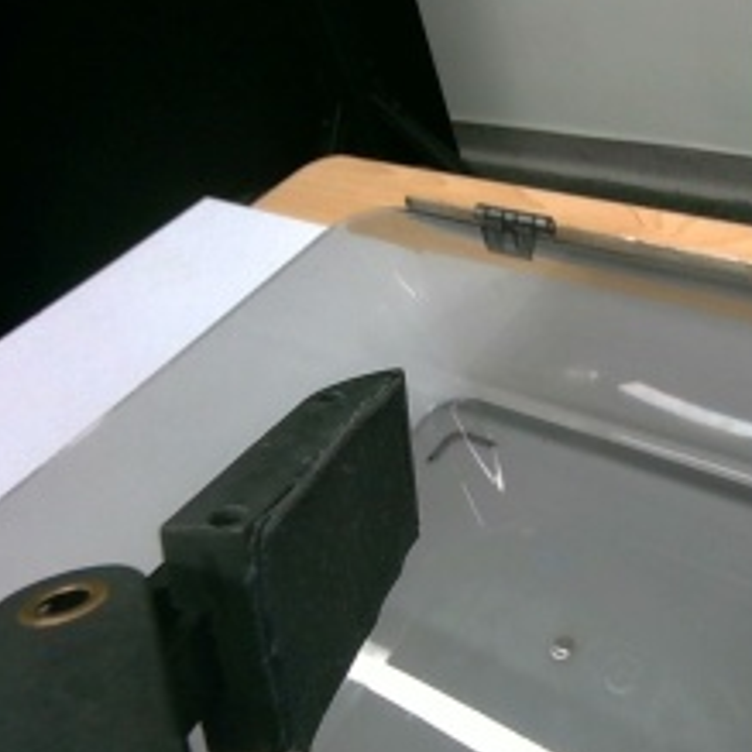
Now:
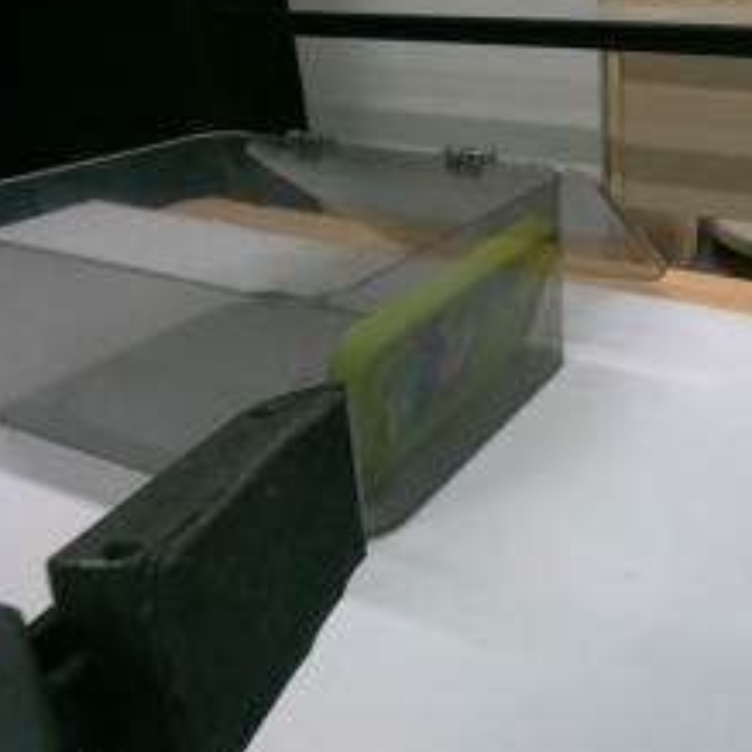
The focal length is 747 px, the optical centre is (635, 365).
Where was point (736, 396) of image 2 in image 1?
out of view
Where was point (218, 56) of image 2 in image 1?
out of view
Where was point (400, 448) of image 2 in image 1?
out of view
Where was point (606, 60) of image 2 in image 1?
out of view
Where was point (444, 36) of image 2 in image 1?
out of view
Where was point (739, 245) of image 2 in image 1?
out of view
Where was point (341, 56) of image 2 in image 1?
out of view
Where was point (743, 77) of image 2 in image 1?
out of view
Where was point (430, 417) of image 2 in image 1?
out of view
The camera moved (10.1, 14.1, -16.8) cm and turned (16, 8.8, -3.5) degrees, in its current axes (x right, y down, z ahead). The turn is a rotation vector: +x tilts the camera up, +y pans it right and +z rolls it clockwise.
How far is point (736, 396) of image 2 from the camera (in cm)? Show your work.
Match in image 1: out of view, so can't triangulate
Estimated depth ~ 36.3 cm
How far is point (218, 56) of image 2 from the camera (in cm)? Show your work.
Match in image 1: out of view, so can't triangulate
Estimated depth ~ 140.2 cm
